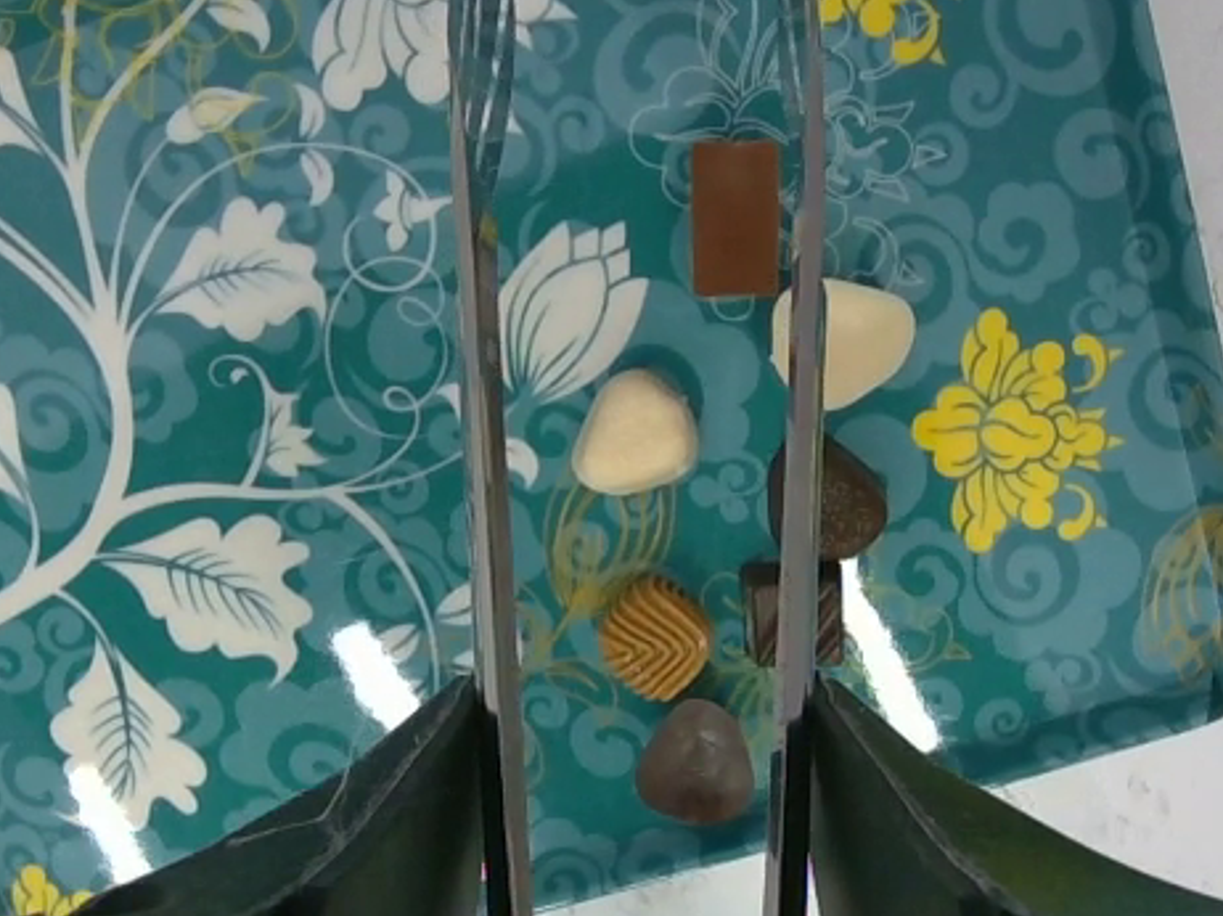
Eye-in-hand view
Input: Along its longest axis, how long is the brown chocolate at [734, 173]?
Output: Roughly 1.4 inches.
Input: The brown chocolate at [734, 173] — how wide is it in reality?
Output: Roughly 0.8 inches.
Input: What's the distance to the brown chocolate at [734, 173] from the camera position?
Output: Roughly 9.6 inches.
